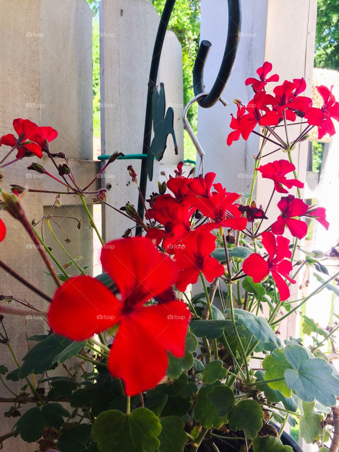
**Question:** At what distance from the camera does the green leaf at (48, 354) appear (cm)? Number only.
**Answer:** 27.2

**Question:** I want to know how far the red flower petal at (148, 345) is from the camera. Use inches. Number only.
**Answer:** 5.6

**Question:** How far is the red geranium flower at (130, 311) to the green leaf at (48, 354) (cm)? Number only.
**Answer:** 14.2

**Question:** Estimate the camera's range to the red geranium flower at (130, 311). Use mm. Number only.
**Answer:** 150

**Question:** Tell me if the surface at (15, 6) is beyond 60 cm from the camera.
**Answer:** Nope.

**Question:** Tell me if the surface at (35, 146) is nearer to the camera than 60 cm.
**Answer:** Yep.

